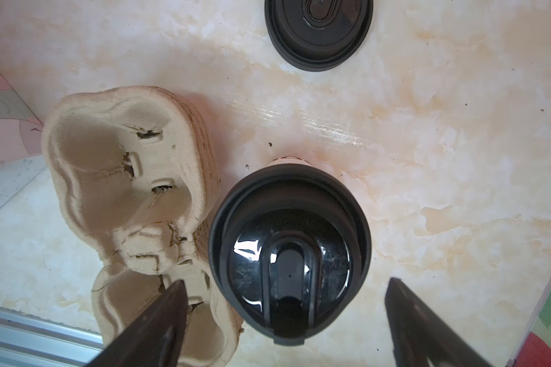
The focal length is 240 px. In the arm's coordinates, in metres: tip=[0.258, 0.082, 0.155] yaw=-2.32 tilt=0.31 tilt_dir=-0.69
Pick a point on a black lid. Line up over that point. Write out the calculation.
Black lid: at (290, 242)
Where the gripper would land: (283, 262)
Gap right in the image ≈ 0.003 m
Gap up in the image ≈ 0.008 m
Image right, in the arm's axes = (cos(yaw), sin(yaw)) = (cos(-2.32), sin(-2.32)) = (-0.681, -0.732)
Image up, in the arm's axes = (-sin(yaw), cos(yaw)) = (0.732, -0.681)
Move = gap right × image right + gap up × image up = 0.003 × (-0.681, -0.732) + 0.008 × (0.732, -0.681) = (0.004, -0.008) m
Target = tip + move = (0.258, 0.082) + (0.004, -0.008) = (0.262, 0.074) m
Length of the move = √(0.004² + (-0.008)²) = 0.009 m
Lined up before moving (within 0.02 m)? 0.009 < 0.02, so yes
